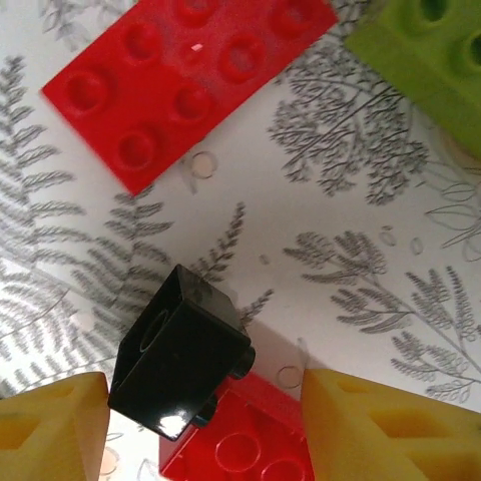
(1) Listing the green brick at x=454, y=70 and the black brick at x=183, y=361 by position from left to right, someone accidentally reversed the order. Which ended up last, the green brick at x=454, y=70 or the black brick at x=183, y=361?
Solution: The black brick.
(2) If only the right half of the picture were blacked out, would the green brick at x=454, y=70 be mostly blacked out too?
Solution: Yes.
(3) If the robot collected items in top-down order as shown in the photo, which of the red brick at x=244, y=446 or the black brick at x=183, y=361 would be collected earlier?
Solution: The black brick.
